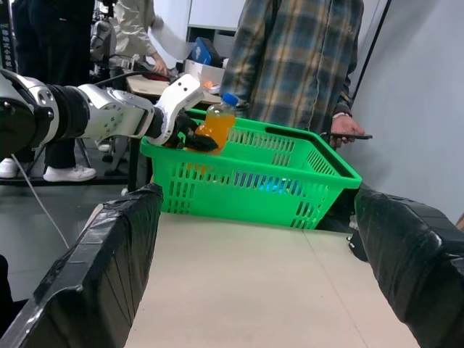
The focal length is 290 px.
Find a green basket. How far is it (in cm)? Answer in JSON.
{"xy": [292, 193], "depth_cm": 55.6}
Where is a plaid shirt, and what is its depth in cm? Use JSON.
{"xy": [291, 76], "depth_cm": 88.7}
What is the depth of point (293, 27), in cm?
84.6
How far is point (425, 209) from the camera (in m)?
0.07
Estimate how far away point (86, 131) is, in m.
0.33
